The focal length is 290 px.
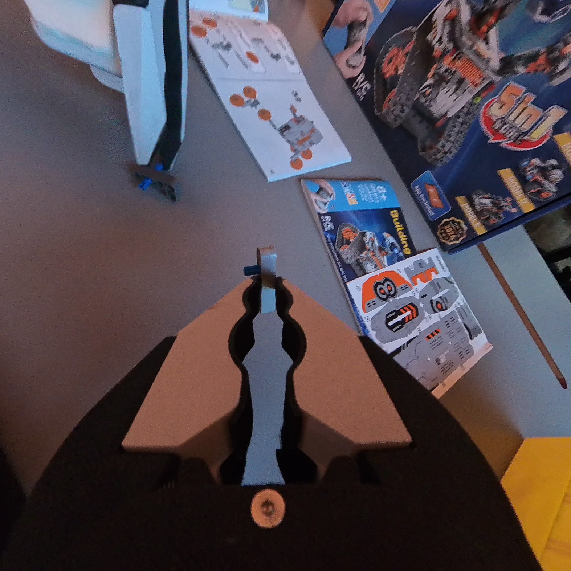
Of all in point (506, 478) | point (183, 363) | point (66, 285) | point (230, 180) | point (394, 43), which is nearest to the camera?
point (183, 363)

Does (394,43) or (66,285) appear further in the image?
(394,43)

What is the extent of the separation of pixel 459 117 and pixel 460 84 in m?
0.03

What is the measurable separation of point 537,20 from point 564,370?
406mm

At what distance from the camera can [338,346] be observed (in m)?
0.09

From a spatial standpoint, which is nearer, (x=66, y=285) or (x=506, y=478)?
(x=66, y=285)

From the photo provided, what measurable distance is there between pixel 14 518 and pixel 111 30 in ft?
0.73

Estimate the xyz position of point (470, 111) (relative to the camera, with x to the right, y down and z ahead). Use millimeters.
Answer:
(178, -165, 304)

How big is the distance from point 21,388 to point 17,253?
0.07 meters

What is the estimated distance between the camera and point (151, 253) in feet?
0.62

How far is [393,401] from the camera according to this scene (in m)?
0.07

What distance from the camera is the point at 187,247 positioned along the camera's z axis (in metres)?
0.20

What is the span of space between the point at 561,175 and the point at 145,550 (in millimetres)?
371

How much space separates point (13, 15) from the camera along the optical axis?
0.658ft

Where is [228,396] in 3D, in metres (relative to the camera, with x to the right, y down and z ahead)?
(-0.015, 0.029, 0.073)

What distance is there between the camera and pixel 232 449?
0.231 ft

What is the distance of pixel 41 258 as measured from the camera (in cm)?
15.7

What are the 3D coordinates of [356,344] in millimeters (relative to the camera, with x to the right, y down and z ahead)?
(22, 19, 92)

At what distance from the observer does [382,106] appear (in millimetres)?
366

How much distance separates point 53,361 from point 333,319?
144 mm

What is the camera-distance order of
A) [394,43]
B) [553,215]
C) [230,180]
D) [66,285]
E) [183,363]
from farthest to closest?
[553,215] → [394,43] → [230,180] → [66,285] → [183,363]

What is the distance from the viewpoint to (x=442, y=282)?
0.34 m
